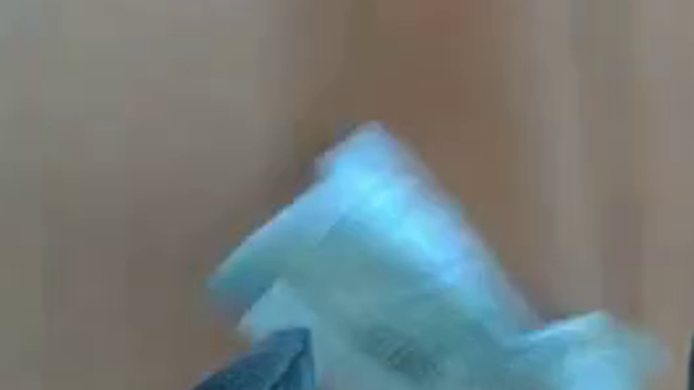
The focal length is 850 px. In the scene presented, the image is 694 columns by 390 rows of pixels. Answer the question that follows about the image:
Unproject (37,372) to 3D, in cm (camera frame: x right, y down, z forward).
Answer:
(-4.5, 2.6, 13.0)

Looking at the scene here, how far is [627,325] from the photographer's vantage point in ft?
0.420

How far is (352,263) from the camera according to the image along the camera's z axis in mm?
122

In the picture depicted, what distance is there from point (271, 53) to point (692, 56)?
0.061m

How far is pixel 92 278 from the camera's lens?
0.418 feet

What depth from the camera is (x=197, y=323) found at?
128 mm

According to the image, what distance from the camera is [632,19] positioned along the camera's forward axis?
12.0 centimetres

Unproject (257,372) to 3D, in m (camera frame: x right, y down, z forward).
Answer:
(-0.009, 0.019, 0.093)

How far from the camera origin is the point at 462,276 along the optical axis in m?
0.122

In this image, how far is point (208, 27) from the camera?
12.1 centimetres

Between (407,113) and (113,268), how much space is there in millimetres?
48

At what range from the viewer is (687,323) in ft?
0.420

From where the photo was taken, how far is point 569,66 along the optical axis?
12.2cm

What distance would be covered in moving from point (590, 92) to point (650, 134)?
11 mm

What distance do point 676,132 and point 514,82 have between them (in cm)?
2.6

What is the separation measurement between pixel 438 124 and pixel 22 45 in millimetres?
59

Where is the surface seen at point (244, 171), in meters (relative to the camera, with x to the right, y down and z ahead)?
(-0.014, -0.003, 0.125)

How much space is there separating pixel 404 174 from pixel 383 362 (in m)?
0.028
